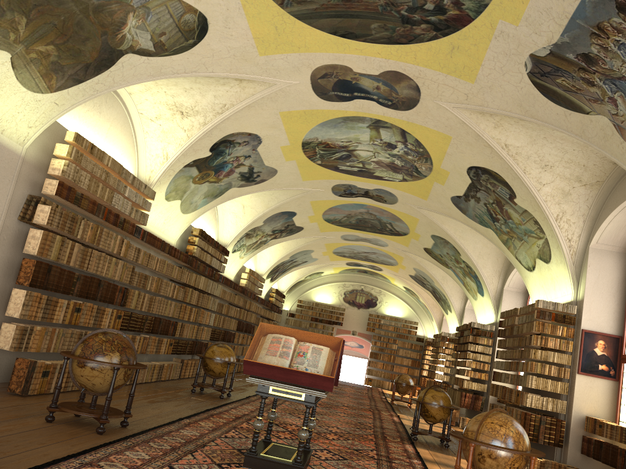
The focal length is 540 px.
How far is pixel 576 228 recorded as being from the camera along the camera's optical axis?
12.6 metres

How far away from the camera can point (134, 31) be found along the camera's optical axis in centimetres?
926

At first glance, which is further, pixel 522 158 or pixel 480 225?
pixel 480 225

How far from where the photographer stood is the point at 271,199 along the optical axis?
20397mm

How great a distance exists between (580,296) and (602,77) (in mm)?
6105

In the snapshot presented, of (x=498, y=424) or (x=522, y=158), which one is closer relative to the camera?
(x=498, y=424)

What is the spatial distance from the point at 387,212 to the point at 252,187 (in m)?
5.92

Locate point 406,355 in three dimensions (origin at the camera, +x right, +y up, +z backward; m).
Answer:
(6.32, -7.45, -36.53)

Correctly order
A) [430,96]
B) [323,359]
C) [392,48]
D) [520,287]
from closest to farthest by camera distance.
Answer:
1. [323,359]
2. [392,48]
3. [430,96]
4. [520,287]

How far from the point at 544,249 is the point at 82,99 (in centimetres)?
1117

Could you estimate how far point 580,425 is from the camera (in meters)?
11.8

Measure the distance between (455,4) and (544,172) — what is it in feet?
16.9

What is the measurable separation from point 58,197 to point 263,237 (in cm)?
1411

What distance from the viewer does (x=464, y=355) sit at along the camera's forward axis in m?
20.6

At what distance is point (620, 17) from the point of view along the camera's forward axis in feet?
22.9

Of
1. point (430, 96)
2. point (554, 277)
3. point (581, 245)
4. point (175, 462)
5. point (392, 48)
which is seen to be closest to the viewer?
point (175, 462)

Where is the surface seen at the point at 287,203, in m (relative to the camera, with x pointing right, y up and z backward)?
(-0.97, 1.61, -20.68)

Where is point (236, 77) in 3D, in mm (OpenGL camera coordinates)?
(-1619, 3579, -11529)

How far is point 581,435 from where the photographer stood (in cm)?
1175

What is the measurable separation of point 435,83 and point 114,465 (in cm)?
884

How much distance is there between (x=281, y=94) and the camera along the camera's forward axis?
12.5 meters

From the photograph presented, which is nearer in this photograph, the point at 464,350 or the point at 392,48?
the point at 392,48

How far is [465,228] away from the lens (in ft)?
63.1
